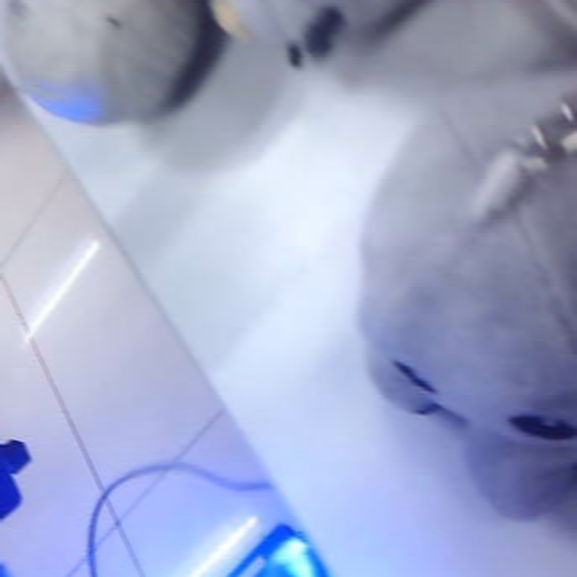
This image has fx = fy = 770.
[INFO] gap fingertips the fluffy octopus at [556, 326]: 6.3 cm
